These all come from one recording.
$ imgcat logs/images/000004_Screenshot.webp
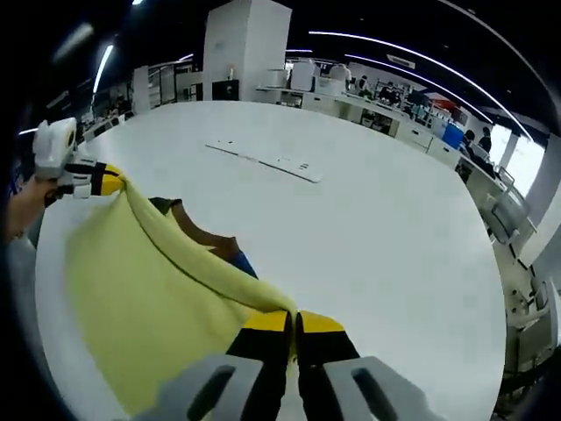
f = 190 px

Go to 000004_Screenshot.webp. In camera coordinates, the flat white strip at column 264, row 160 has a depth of 0.33m.
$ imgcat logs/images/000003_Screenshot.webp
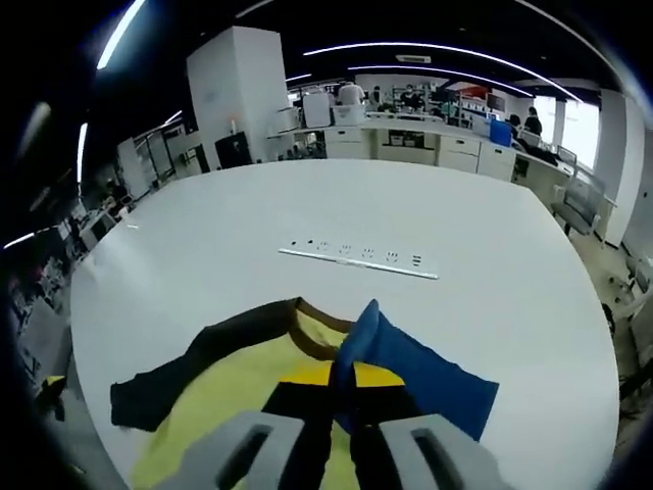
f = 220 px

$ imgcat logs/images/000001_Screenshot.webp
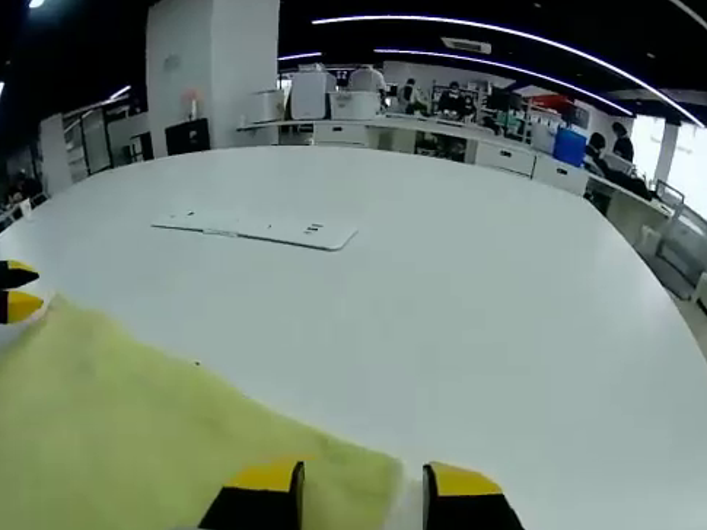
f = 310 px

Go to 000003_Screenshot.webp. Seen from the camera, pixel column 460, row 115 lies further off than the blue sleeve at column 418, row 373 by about 3.38m.
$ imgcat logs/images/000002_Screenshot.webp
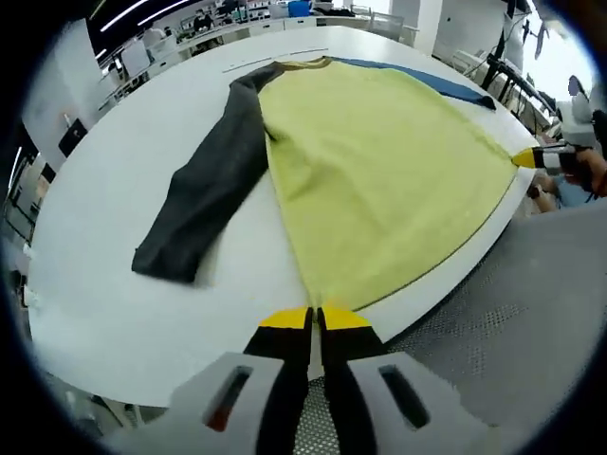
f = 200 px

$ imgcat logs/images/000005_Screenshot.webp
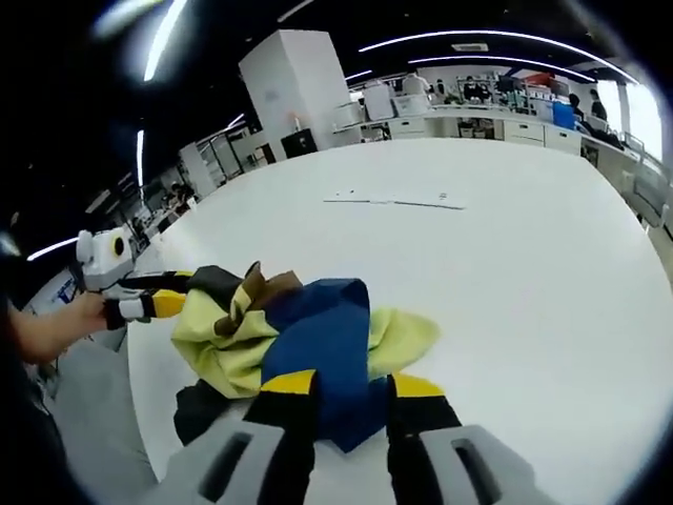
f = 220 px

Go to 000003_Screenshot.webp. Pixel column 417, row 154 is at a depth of 3.32m.
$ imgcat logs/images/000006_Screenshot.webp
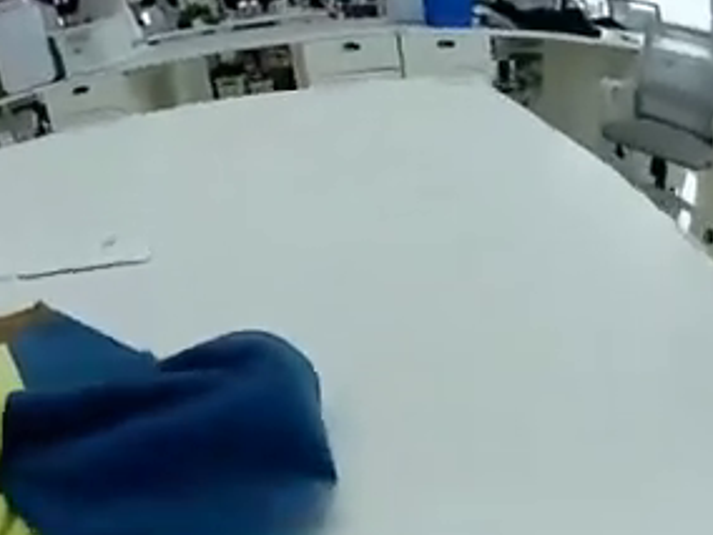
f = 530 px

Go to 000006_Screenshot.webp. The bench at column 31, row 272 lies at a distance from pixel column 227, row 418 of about 0.30m.
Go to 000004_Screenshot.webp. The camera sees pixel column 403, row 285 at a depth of 0.18m.
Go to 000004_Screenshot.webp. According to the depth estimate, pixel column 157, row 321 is 0.11m from the camera.
